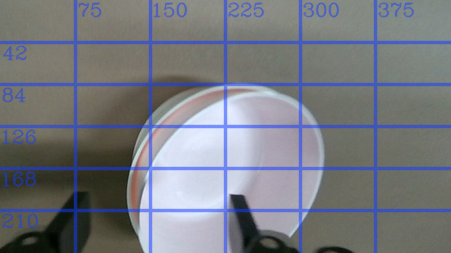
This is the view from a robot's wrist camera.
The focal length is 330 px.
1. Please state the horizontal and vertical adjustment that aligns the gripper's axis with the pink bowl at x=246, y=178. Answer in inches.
right 2.2in; up 0.0in
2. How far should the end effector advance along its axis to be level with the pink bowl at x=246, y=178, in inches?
2.4in
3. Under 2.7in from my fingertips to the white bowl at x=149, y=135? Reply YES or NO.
YES
